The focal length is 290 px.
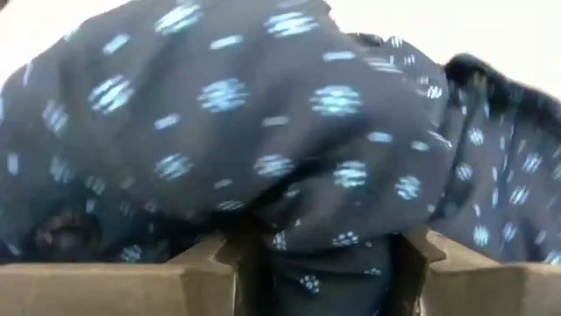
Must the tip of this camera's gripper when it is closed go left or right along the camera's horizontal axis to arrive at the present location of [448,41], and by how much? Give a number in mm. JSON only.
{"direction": "right", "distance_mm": 185}

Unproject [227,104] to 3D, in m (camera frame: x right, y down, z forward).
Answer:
(-0.013, -0.013, 0.065)

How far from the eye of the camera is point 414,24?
0.344 m

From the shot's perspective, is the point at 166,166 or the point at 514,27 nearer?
the point at 166,166

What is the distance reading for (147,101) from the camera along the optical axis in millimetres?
68

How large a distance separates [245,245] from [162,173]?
1.05 inches

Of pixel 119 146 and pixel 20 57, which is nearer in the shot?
pixel 119 146

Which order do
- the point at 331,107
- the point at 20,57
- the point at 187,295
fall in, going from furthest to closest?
the point at 20,57 > the point at 331,107 > the point at 187,295

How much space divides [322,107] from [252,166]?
2.1 centimetres

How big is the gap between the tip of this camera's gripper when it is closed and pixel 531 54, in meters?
0.366

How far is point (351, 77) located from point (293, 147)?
0.070ft

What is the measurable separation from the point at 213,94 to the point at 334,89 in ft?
0.092

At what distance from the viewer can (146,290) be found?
0.035 meters

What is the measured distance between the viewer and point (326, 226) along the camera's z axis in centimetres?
6.5

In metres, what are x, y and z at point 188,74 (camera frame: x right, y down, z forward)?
(-0.023, -0.020, 0.068)

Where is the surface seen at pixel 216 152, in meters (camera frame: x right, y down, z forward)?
(-0.016, -0.002, 0.066)

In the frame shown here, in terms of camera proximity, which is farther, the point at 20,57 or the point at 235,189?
the point at 20,57

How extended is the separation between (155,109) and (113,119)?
0.036ft

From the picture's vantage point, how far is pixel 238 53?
0.067 meters

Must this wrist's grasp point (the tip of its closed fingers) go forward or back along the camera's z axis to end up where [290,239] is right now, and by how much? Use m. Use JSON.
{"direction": "back", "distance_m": 0.042}

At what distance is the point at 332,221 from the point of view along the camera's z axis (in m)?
0.065

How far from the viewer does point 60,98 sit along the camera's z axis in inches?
2.87

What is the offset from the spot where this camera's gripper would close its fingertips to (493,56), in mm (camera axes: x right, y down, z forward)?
(229, -136, 211)

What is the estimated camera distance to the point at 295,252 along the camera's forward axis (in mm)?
71

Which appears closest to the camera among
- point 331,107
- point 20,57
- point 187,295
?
point 187,295

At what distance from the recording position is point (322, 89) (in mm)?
65

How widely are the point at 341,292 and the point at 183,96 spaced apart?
6.2 centimetres
